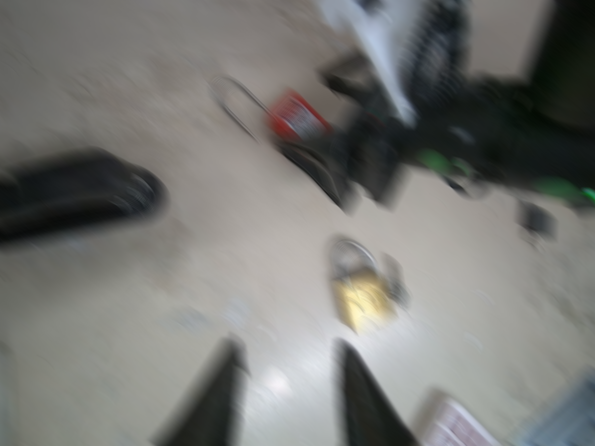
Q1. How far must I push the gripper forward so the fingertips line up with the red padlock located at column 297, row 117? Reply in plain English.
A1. Around 7.8 inches to go.

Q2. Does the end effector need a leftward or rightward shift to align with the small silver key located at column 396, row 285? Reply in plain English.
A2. Right, no doubt.

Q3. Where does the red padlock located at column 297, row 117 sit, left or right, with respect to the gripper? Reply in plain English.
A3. I'm going with right.

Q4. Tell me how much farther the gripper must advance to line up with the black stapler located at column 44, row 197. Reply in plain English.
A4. Roughly 3.4 inches ahead of the tips.

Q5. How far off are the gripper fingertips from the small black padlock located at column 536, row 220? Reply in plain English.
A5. Roughly 15.4 inches.

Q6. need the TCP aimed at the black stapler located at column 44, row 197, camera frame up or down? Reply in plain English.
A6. Nudge it up.

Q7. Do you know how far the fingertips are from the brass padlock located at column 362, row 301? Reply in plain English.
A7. About 6.4 inches.

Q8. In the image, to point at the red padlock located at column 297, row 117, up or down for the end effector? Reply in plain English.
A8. In the picture, up.

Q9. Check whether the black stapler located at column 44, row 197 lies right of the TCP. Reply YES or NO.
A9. NO

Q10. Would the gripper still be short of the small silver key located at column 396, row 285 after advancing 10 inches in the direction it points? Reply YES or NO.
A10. NO

